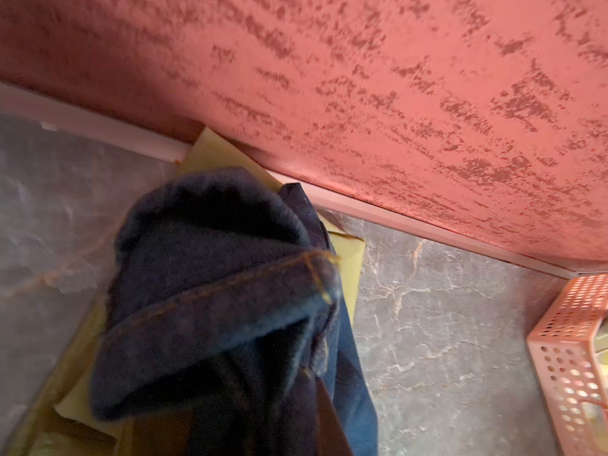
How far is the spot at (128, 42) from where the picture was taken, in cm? 15.9 centimetres.
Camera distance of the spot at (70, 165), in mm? Roughly 182 millimetres from the viewpoint.
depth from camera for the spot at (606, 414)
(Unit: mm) 441 millimetres, roughly.
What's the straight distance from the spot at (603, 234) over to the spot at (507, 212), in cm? Somewhere around 20.2 centimetres.
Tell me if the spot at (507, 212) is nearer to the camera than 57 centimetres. yes
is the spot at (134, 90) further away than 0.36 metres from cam no
